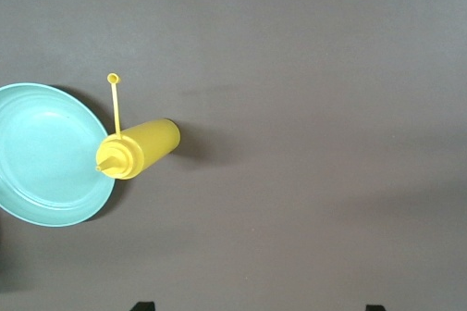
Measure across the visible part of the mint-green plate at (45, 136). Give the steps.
Actual span ≈ 19.5 cm
Edges: (51, 87), (51, 226)
Span in pixels = 226 − 87 = 139 px
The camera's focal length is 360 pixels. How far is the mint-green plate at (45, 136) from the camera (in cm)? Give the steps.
Depth = focal length × actual span ÷ span in pixels = 360 × 19.5 ÷ 139 = 50.5 cm
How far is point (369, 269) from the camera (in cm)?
55.7
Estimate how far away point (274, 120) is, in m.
0.49
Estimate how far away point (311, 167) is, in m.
0.51
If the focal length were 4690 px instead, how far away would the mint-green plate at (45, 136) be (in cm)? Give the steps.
Depth = focal length × actual span ÷ span in pixels = 4690 × 19.5 ÷ 139 = 657.9 cm
